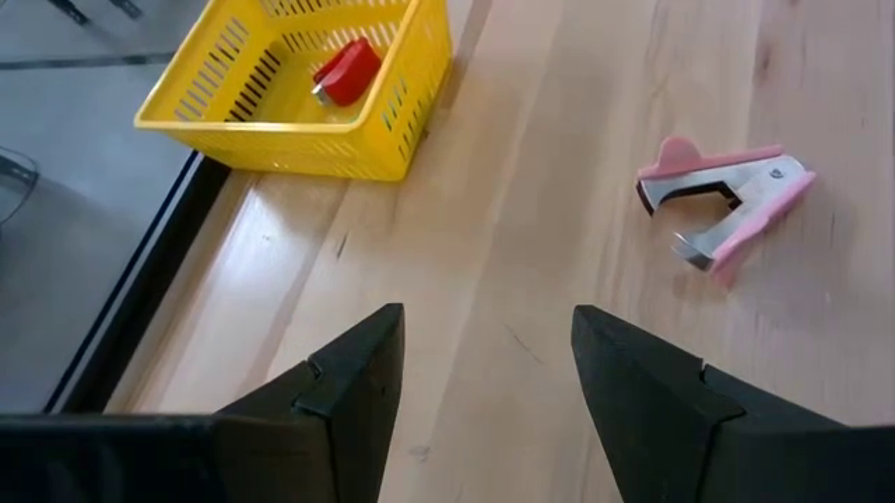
**Question:** How much must you move, and which ways, to put your fingers on the pink staple remover? Measure in centimetres. Roughly is fine.
**Answer:** 9 centimeters to the right, 2 centimeters up, 6 centimeters forward

**Question:** how far should the hand go to the side and up or down to be in front of the red stapler
Measure in centimetres. Roughly is fine.
**Answer:** 7 centimeters to the left, 7 centimeters up

**Question:** After a 8 centimeters push forward along its pointing axis, is the end effector still shy of the red stapler?
**Answer:** Yes

